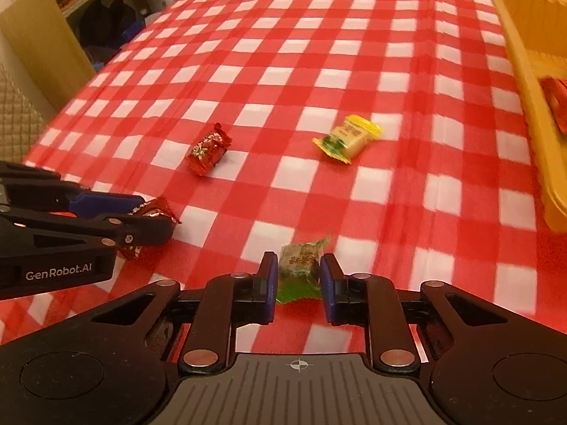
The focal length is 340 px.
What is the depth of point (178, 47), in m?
0.400
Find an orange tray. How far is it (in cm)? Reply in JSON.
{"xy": [524, 19], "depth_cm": 26.2}
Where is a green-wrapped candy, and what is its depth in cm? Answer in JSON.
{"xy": [297, 265], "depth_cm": 14.1}
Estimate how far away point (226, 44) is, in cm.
37.2
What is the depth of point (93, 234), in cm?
14.2
